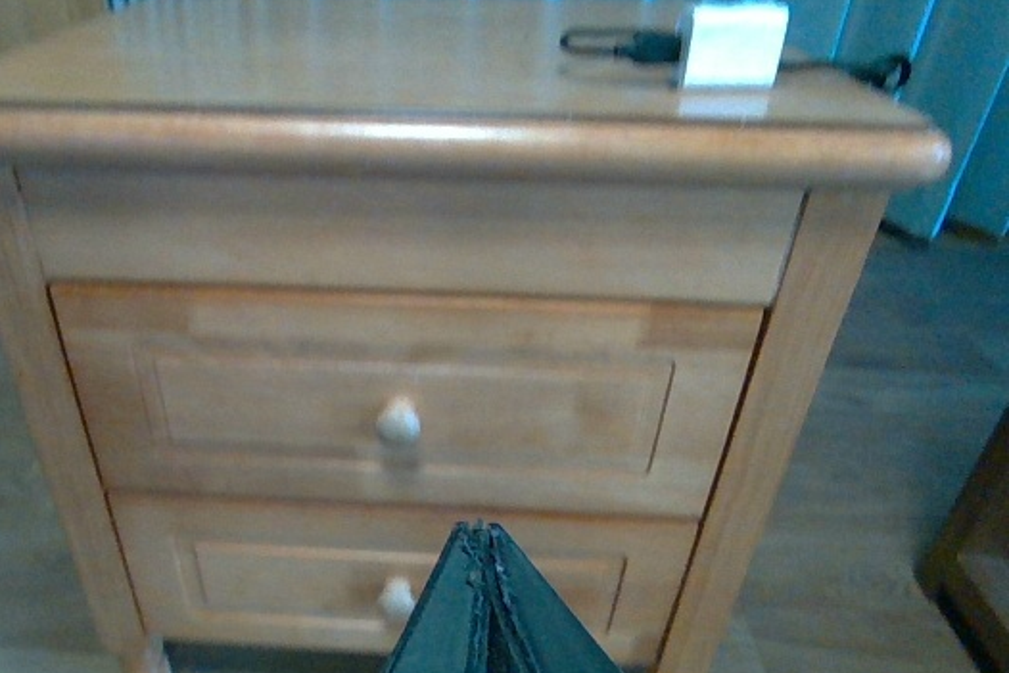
If the round pale knob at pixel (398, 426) were nudged slightly to the right from the camera's view, would the round pale knob and the white charger block at pixel (729, 39) end up closer together or further apart?
Answer:
Closer together
From the camera's view, the space between the round pale knob and the white charger block at pixel (729, 39) lies on which side of the white charger block at pixel (729, 39), left or right?
Answer:
Left
If the length of the white charger block at pixel (729, 39) is found by multiplying the length of the drawer at pixel (273, 394) by some factor, would a factor smaller than 1 be wrong?
Answer:
No
